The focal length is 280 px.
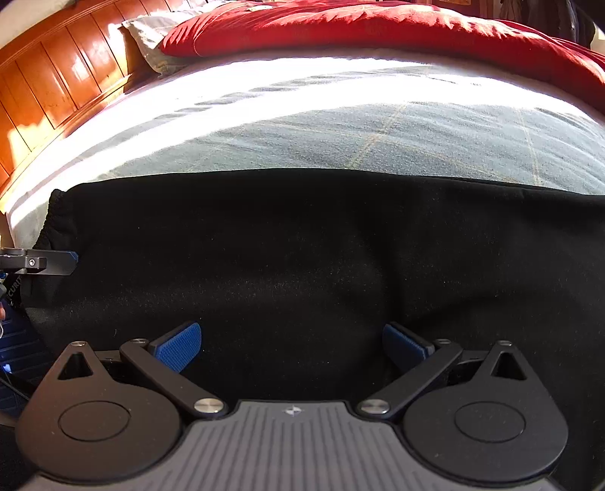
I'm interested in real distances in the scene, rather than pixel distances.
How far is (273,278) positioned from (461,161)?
188mm

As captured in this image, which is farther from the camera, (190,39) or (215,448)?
(190,39)

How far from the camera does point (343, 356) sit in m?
0.130

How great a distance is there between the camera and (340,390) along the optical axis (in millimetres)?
120

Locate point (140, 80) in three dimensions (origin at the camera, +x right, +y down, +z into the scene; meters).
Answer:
(-0.650, -0.763, 0.886)

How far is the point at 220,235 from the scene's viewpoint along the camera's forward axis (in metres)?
0.197

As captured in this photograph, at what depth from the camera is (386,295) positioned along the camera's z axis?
145mm

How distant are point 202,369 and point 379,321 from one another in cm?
9.8

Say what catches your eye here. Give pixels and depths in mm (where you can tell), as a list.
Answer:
- grey-green checked sheet (378, 132): 250 mm
- red duvet (359, 27): 467 mm
- wooden headboard (49, 76)

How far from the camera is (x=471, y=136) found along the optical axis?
0.740 feet

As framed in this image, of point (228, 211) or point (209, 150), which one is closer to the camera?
point (228, 211)

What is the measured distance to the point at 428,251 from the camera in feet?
0.509

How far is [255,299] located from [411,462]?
0.426 ft

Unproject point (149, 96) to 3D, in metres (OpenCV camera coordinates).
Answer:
(-0.405, -0.458, 0.615)

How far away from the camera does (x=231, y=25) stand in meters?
0.645

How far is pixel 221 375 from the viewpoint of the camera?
0.136 metres

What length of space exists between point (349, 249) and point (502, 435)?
13.7cm

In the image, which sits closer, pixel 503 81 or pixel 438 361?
pixel 438 361
